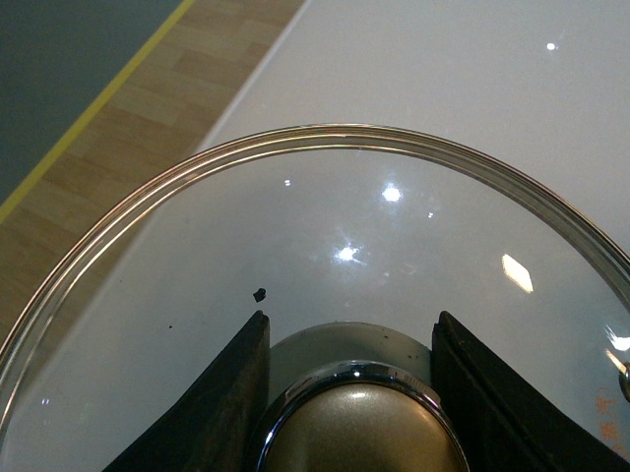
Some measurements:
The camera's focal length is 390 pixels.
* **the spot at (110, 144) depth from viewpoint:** 140.2 cm.
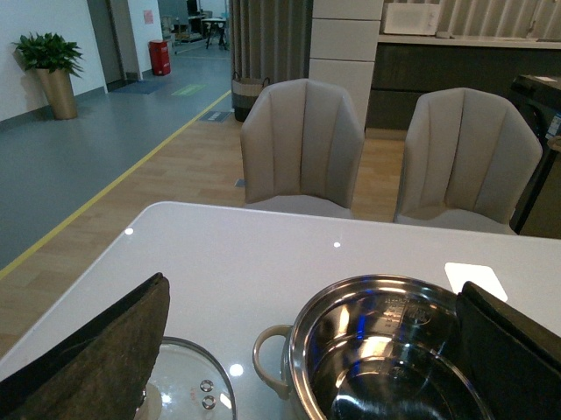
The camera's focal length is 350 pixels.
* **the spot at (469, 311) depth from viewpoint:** 9.4 cm.
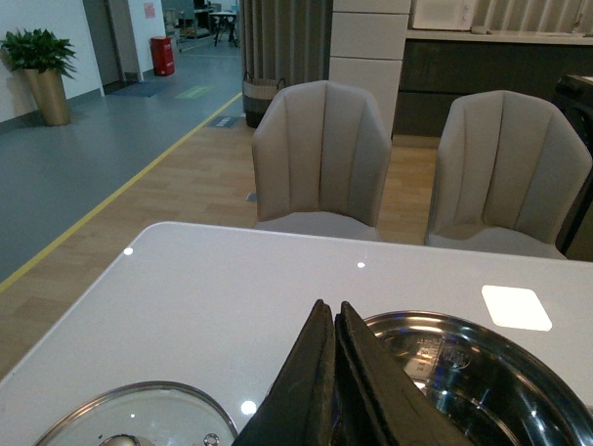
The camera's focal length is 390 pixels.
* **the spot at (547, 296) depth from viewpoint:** 65.4 cm.
